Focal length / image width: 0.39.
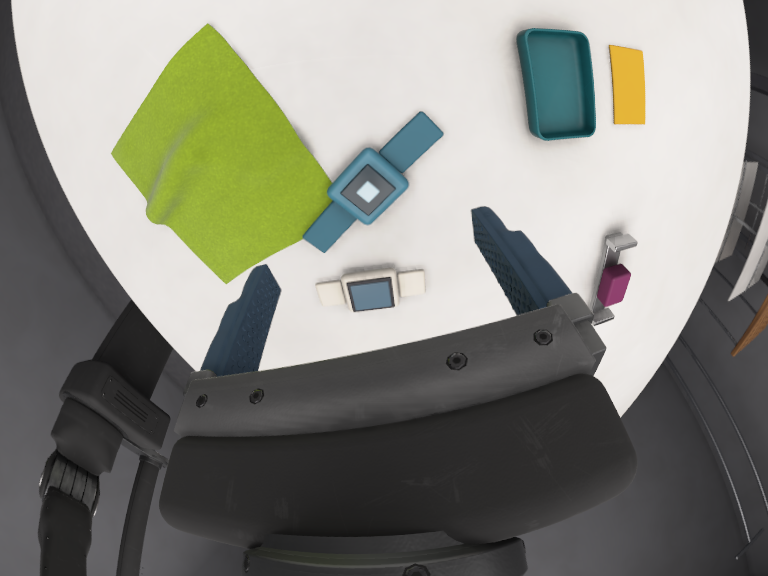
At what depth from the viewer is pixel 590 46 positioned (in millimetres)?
155

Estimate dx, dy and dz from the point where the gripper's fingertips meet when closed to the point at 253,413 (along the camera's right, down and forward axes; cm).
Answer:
(-2.4, 5.0, -8.9)

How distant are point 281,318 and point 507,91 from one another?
0.33 meters

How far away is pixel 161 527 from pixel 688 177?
8.501 ft

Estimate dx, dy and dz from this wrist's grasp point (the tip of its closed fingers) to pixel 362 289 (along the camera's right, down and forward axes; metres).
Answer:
(-0.013, 0.021, 0.140)

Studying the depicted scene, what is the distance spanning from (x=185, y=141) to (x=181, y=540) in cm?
235.7

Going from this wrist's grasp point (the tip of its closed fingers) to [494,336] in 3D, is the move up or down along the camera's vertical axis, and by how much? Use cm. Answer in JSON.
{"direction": "down", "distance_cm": 3.1}

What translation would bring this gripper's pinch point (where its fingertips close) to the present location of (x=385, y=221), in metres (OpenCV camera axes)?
(0.009, -0.041, 0.113)

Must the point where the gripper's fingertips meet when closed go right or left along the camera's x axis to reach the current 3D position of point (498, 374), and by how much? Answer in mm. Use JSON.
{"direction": "right", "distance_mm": 32}

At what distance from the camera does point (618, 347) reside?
43.8 cm

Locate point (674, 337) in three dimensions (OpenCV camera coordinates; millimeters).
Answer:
(696, 119, 459)

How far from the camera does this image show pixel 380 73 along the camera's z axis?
18.4 centimetres

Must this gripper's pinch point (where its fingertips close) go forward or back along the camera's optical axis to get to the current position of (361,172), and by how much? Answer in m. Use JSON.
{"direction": "forward", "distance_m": 0.066}

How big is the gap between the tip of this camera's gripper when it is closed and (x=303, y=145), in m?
0.12

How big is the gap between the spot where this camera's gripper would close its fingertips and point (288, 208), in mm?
135

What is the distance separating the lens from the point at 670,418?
1.53 metres

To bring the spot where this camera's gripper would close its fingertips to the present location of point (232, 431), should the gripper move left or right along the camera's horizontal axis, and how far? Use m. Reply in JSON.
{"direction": "left", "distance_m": 0.029}

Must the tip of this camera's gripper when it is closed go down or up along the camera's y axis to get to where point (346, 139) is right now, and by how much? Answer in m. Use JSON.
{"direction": "up", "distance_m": 0.100}

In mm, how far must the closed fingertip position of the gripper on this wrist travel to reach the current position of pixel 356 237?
126

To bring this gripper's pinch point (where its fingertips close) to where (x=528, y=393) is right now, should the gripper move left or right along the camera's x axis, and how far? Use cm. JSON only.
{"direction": "right", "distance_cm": 3.7}
